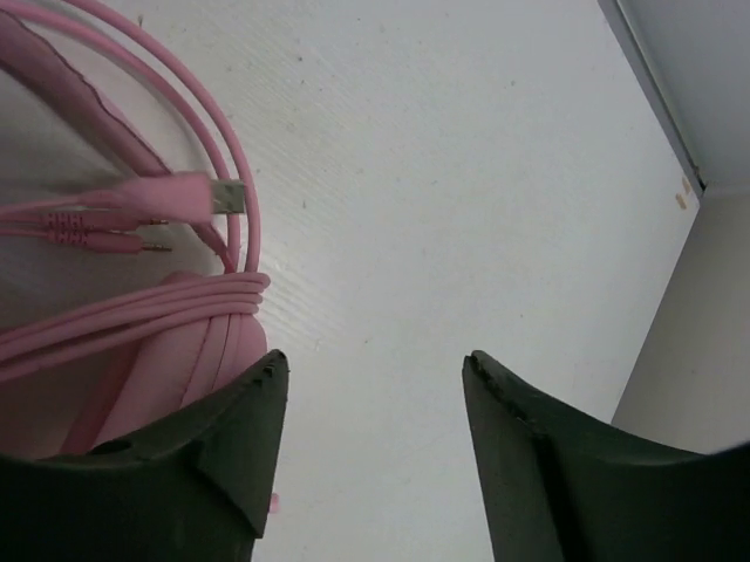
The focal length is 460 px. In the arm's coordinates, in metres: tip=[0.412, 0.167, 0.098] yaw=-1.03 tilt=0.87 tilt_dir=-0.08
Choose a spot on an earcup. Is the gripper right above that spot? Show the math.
Earcup: pixel (157, 375)
Going straight down, the gripper lands at: (253, 299)
Offset right in the image ≈ -0.057 m
Offset up in the image ≈ -0.006 m
Image right, in the arm's axes = (cos(yaw), sin(yaw)) = (cos(-1.03), sin(-1.03)) = (0.515, -0.857)
Image up, in the arm's axes = (-sin(yaw), cos(yaw)) = (0.857, 0.515)
Move = offset right * image right + offset up * image up = -0.057 * (0.515, -0.857) + (-0.006) * (0.857, 0.515) = (-0.034, 0.046) m
Target = tip + move = (0.412, 0.167) + (-0.034, 0.046) = (0.378, 0.213) m
Length of the move = sqrt((-0.034)^2 + 0.046^2) = 0.057 m
Lined up (within 0.02 m)? 0.057 >= 0.02, so no
